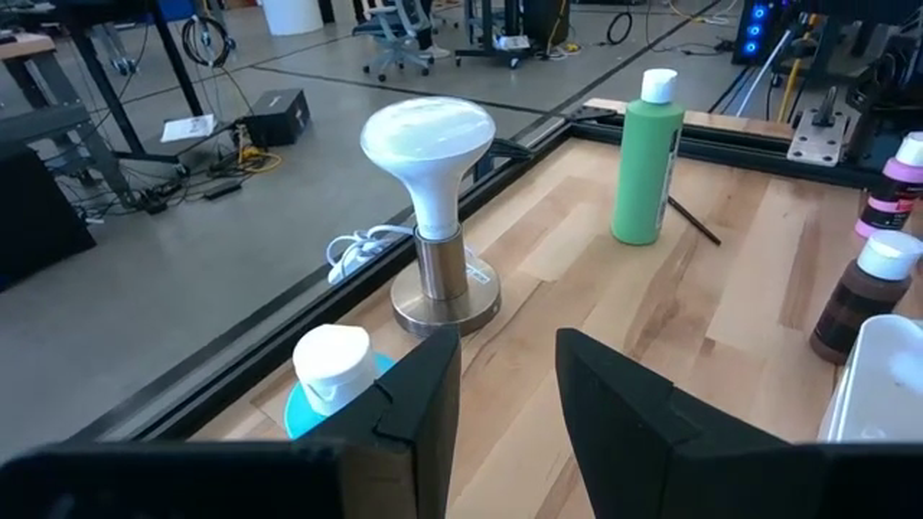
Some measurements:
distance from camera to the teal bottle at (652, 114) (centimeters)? 39.7 centimeters from the camera.
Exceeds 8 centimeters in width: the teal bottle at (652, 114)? no
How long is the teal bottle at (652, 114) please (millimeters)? My estimate is 164 millimeters.
